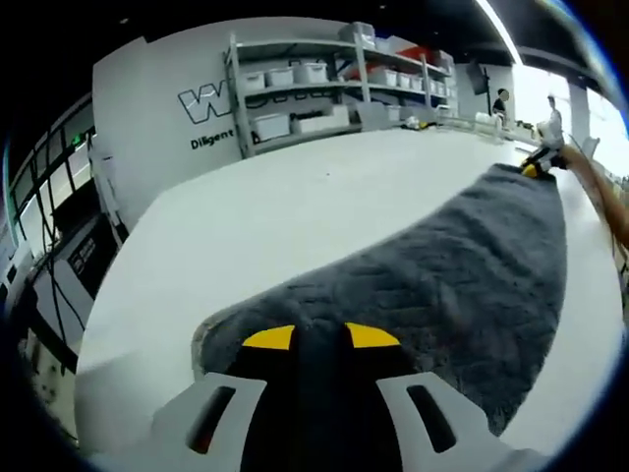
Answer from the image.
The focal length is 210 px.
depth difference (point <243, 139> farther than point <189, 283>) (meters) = 1.96
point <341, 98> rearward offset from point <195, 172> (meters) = 0.52
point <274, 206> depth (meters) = 0.32
